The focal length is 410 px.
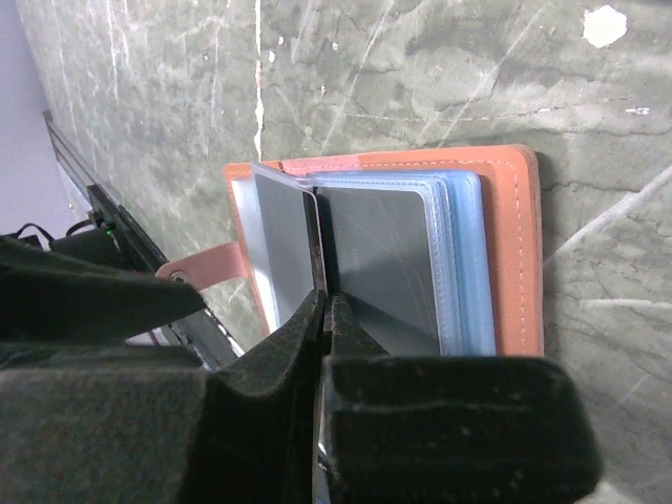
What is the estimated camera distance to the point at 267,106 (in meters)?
0.17

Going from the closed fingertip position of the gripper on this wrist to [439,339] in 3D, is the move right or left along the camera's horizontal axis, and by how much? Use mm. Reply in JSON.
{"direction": "right", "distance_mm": 30}

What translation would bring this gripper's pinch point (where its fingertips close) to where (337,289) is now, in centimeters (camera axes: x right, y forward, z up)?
(0.1, 0.2, 0.2)

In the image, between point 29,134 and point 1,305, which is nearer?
point 1,305

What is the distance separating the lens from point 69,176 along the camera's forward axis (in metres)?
0.57

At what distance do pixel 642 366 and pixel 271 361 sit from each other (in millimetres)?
82

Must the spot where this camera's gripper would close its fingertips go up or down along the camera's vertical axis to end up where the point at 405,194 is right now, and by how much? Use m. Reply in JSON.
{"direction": "up", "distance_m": 0.031}

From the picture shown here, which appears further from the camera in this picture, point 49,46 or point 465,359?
point 49,46

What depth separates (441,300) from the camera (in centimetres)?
11.0

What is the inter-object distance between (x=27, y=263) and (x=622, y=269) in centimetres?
19.3

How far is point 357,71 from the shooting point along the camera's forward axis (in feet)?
0.41

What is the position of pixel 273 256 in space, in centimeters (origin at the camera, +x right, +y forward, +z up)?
(-3.1, 18.4, -0.3)

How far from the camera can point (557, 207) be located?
94 millimetres

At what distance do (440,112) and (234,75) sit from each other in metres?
0.11

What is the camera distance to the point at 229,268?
224mm

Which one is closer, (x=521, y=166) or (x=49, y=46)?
(x=521, y=166)

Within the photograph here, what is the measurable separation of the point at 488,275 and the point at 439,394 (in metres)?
0.07

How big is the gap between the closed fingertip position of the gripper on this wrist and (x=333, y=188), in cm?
4.0

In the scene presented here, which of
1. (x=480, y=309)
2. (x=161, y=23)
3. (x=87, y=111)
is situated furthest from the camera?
(x=87, y=111)

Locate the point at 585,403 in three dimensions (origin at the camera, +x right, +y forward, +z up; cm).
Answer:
(6.2, 10.5, -4.0)

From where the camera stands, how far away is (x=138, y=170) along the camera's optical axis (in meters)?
0.33

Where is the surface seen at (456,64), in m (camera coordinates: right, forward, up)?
(0.028, 0.100, 0.045)

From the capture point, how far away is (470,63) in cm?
9.8

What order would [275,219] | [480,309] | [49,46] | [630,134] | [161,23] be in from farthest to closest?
1. [49,46]
2. [161,23]
3. [275,219]
4. [480,309]
5. [630,134]

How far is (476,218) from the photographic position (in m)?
0.10

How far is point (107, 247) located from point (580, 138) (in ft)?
1.36

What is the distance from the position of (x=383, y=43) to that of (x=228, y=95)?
0.316 feet
